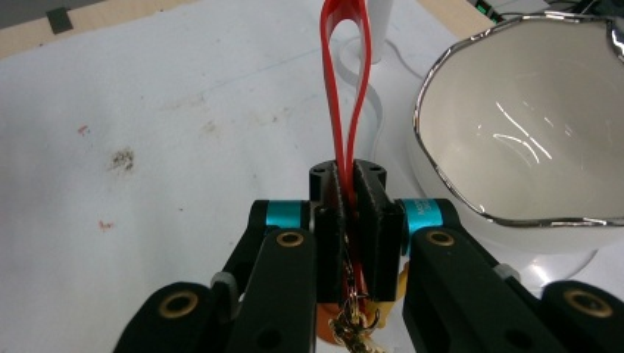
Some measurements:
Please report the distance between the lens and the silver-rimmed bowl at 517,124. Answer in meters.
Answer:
Around 0.224 meters.
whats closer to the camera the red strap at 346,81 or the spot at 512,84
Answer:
the spot at 512,84
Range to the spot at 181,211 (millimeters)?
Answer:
It's 235 millimeters away.
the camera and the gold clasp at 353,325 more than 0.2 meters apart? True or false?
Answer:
False.
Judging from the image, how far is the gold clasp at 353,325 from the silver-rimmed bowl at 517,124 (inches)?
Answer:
About 8.0 inches, straight-line.
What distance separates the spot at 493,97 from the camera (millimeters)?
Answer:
Close to 219 millimeters.
